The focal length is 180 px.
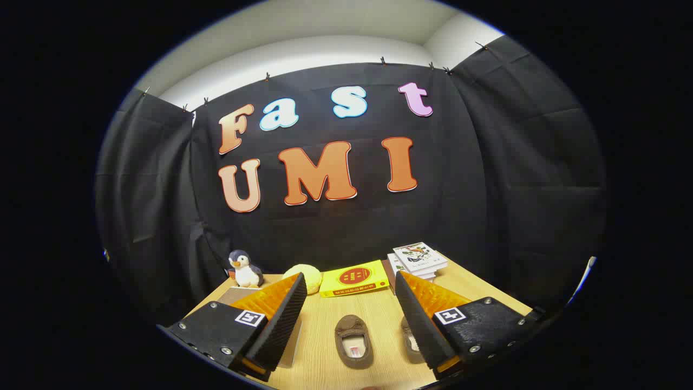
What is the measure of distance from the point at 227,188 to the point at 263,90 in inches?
29.83

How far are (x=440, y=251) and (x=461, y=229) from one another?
0.185 metres

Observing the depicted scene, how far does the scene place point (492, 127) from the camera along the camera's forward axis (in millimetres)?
690

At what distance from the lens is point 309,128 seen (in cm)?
83.1

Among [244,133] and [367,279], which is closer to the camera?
[367,279]

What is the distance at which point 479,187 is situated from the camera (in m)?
0.843

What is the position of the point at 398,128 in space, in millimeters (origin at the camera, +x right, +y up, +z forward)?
(248, 447, 842)

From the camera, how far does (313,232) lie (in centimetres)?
86.2

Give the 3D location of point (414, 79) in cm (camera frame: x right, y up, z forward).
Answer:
(40.0, 89.5, 81.4)

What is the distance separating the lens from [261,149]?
2.746ft

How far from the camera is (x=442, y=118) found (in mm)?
843

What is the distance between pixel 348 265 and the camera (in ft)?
2.880

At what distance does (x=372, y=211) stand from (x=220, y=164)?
94.9 centimetres

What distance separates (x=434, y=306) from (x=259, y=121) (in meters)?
1.130

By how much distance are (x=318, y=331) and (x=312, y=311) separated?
12.0 centimetres

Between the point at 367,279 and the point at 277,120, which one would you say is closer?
the point at 367,279

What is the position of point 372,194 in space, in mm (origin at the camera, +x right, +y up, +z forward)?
(100, 43, 861)

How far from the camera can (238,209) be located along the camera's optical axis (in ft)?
2.804

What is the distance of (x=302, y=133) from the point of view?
0.832 m

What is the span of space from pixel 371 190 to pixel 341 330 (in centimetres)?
69.2

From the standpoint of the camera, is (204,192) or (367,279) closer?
(367,279)
